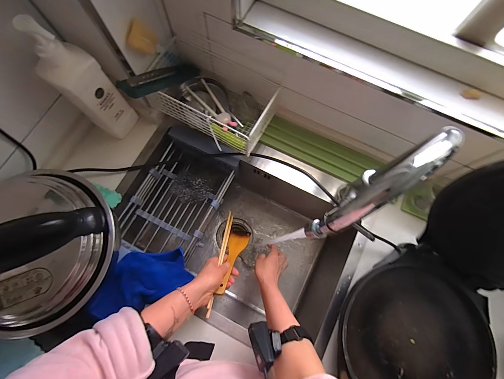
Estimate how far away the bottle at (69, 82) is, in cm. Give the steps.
Endpoints: (12, 19), (134, 124)
Physical size ≈ 31.9 cm
Size in pixels = √((134 − 12)² + (124 − 19)²) = 161 px
Focal length ≈ 250 px
Depth = focal length × physical size ÷ size in pixels = 250 × 31.9 ÷ 161 = 49.5 cm
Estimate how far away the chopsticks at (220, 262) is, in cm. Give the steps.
Endpoints: (231, 211), (207, 318)
Physical size ≈ 24.8 cm
Size in pixels = √((231 − 207)² + (318 − 211)²) = 110 px
Depth = focal length × physical size ÷ size in pixels = 250 × 24.8 ÷ 110 = 56.4 cm
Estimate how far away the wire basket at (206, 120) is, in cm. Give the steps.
Endpoints: (148, 66), (267, 125)
Physical size ≈ 30.8 cm
Size in pixels = √((267 − 148)² + (125 − 66)²) = 133 px
Depth = focal length × physical size ÷ size in pixels = 250 × 30.8 ÷ 133 = 57.9 cm
